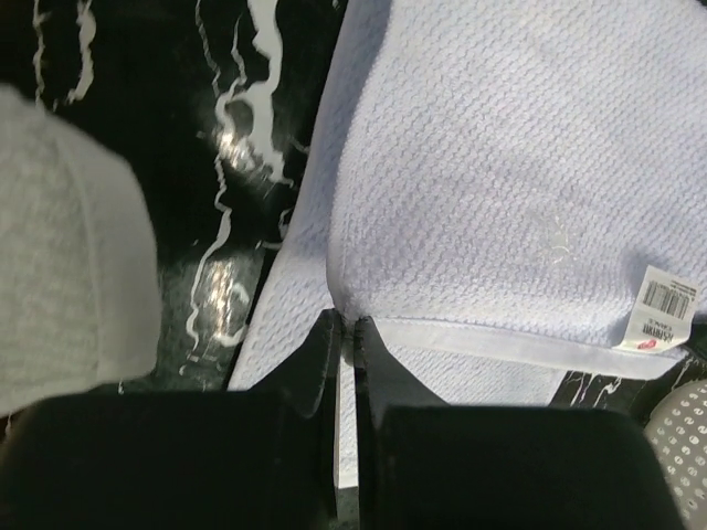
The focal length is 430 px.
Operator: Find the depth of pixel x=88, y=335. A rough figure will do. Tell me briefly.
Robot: The depth of pixel x=88, y=335 is 90 millimetres.
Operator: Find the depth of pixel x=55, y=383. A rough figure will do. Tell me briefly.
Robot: The depth of pixel x=55, y=383 is 92 millimetres.
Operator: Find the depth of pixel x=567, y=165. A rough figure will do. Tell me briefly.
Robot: The depth of pixel x=567, y=165 is 181 millimetres.
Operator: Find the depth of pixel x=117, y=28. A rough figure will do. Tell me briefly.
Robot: The depth of pixel x=117, y=28 is 123 millimetres.
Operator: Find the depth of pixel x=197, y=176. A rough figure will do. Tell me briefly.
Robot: The depth of pixel x=197, y=176 is 150 millimetres.
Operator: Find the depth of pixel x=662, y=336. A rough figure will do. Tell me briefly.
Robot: The depth of pixel x=662, y=336 is 205 millimetres.
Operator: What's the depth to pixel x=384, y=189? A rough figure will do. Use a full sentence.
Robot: In this image, the depth of pixel x=384, y=189 is roughly 167 millimetres.
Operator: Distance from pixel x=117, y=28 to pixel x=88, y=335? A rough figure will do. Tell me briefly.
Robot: distance from pixel x=88, y=335 to pixel x=117, y=28 is roughly 91 millimetres
